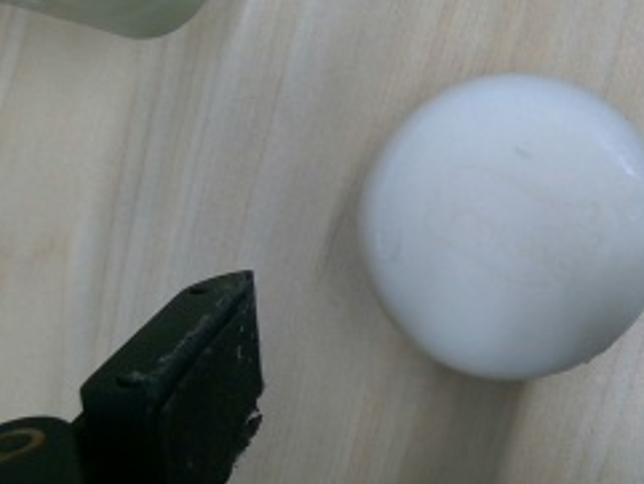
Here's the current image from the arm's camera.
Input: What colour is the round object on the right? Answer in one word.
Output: White
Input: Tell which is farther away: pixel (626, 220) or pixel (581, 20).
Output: From the camera's viewpoint, the farther of pixel (626, 220) and pixel (581, 20) is pixel (581, 20).
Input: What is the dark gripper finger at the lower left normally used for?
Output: It is used for gripping and holding objects.
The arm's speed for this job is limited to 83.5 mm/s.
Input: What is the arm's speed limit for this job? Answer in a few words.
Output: 83.5 mm/s
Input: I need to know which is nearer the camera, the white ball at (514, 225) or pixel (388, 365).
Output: Between the white ball at (514, 225) and pixel (388, 365), the one that comes first in depth is the white ball at (514, 225).
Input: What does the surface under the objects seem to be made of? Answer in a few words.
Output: Light wood or wood-look material
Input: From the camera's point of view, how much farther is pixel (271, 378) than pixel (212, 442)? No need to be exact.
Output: Compared with pixel (212, 442), pixel (271, 378) is farther from the lens by 8cm.
